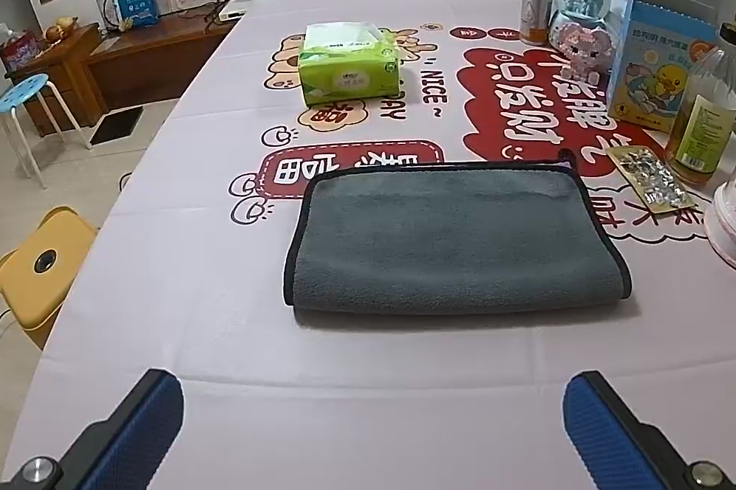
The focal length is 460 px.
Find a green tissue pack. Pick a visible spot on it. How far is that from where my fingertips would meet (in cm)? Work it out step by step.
Where the fingertips would meet: pixel (367, 364), depth ≈ 13.1 cm
Green tissue pack: pixel (348, 62), depth ≈ 56.4 cm
Forward = object depth - fingertip depth = 56.4 - 13.1 = 43.3 cm
Right of the fingertips ≈ -2.6 cm
Down from the fingertips ≈ -27.7 cm
Distance = √(forward² + right² + down²) = √(43.3² + (-2.6)² + (-27.7)²) = 51.5 cm
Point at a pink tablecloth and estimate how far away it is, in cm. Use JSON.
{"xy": [371, 447], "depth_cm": 30.9}
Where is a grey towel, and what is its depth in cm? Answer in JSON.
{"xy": [448, 240], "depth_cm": 41.2}
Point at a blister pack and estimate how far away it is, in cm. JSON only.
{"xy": [655, 181], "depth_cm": 45.5}
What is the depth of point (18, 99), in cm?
156.0
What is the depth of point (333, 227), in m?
0.432
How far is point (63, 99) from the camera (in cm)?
199.2
